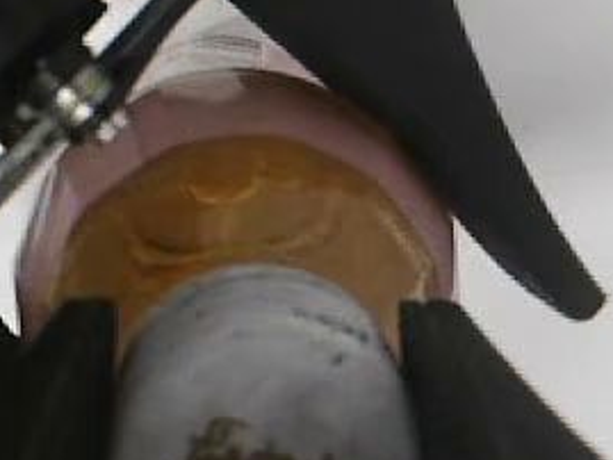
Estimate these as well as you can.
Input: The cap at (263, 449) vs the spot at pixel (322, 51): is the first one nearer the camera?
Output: Yes.
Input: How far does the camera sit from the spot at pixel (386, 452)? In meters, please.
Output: The camera is 0.098 m from the spot at pixel (386, 452).
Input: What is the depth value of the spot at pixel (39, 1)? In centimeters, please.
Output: 11.0 cm from the camera.
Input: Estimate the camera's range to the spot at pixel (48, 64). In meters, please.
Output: Around 0.116 m.
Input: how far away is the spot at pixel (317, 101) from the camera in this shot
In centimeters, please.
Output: I'd estimate 14.8 cm.
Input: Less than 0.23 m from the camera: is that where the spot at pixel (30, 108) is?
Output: Yes.
